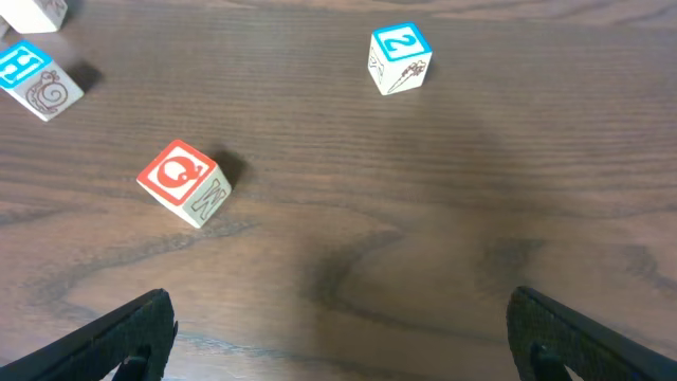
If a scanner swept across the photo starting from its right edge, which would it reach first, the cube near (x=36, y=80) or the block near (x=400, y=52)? The block.
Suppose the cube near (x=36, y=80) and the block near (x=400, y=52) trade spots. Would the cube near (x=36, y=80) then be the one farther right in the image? Yes.
